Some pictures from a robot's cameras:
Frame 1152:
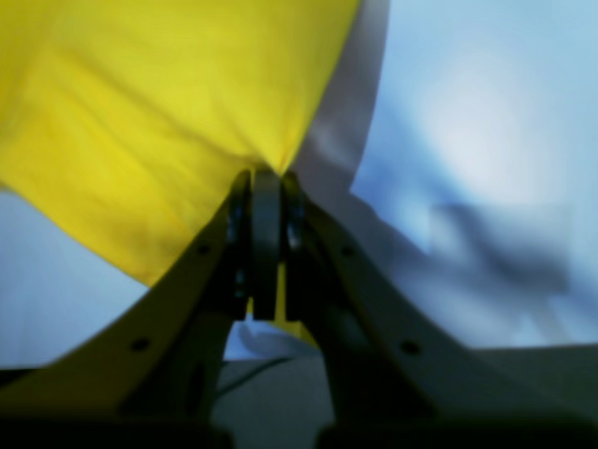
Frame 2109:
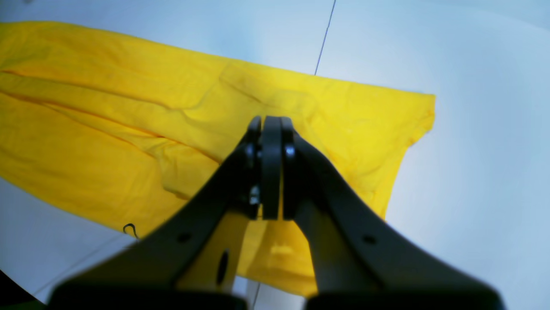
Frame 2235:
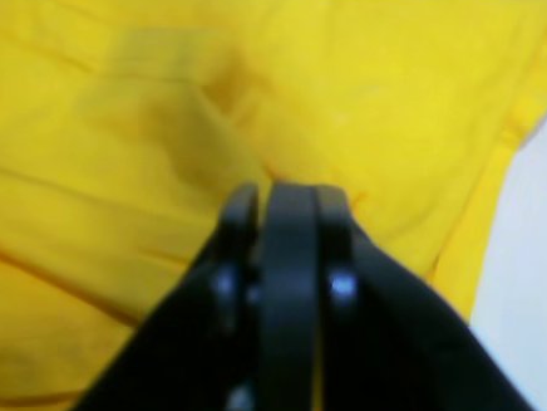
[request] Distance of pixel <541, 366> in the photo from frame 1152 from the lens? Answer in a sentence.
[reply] The estimated depth of pixel <541, 366> in the photo from frame 1152 from the camera is 14.0 centimetres.
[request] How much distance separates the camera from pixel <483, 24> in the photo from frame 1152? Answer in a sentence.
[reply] The range from the camera to pixel <483, 24> in the photo from frame 1152 is 11.3 centimetres.
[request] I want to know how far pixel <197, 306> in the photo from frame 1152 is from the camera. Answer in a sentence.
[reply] The camera is separated from pixel <197, 306> in the photo from frame 1152 by 6.7 centimetres.
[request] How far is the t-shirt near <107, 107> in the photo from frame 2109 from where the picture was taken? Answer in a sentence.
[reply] The z-distance from the camera to the t-shirt near <107, 107> in the photo from frame 2109 is 28.0 centimetres.
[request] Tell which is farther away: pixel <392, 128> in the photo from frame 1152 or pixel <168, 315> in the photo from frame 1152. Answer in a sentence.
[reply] Comparing pixel <392, 128> in the photo from frame 1152 with pixel <168, 315> in the photo from frame 1152, the object at greater depth is pixel <392, 128> in the photo from frame 1152.
